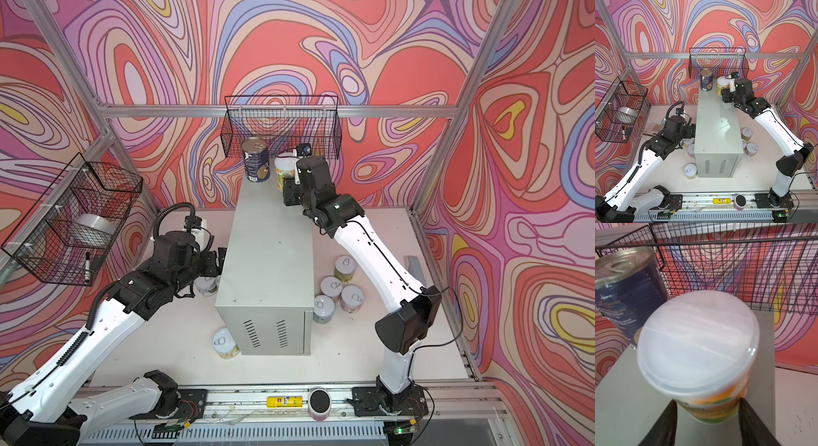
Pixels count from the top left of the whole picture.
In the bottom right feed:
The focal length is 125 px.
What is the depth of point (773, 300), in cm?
36.7
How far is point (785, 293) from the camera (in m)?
0.342
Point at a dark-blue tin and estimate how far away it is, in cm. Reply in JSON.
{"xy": [622, 290], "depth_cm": 10.7}
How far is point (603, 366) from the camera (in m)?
0.658
